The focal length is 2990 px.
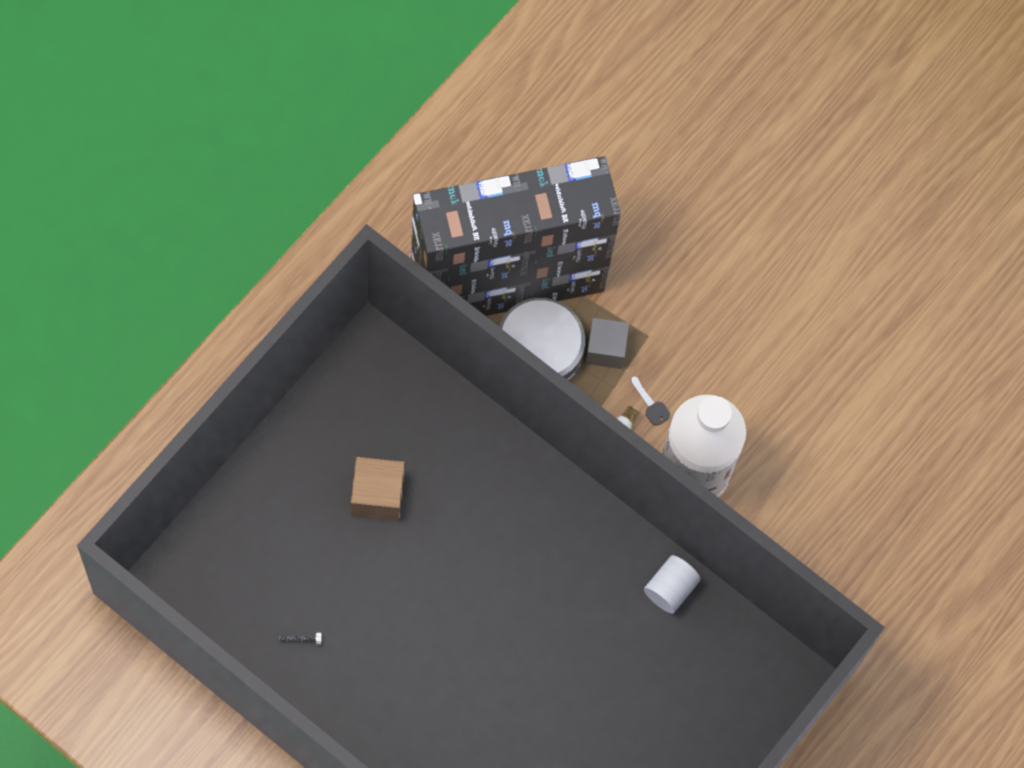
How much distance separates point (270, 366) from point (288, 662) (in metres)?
0.279

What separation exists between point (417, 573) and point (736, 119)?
57.0 cm

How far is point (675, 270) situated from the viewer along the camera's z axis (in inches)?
115.61

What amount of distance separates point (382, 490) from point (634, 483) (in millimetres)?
236

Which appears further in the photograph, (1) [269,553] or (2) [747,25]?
(2) [747,25]

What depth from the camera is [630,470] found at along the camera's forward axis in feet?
9.058

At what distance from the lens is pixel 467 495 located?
9.349ft

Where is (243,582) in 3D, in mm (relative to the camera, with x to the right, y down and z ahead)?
(-253, 187, 2812)

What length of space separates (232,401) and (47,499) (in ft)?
3.209

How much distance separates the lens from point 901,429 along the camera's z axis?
9.496 feet

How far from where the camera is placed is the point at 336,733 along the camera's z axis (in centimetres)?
277.0

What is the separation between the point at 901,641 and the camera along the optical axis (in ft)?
9.273

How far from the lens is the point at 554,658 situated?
2.803 m

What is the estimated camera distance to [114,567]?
8.659 feet

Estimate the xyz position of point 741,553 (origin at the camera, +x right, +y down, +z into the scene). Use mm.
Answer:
(210, 155, 2730)

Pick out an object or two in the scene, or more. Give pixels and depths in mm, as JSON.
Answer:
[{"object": "block", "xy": [377, 488], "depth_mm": 2800}, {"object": "box", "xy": [520, 235], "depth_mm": 2722}]
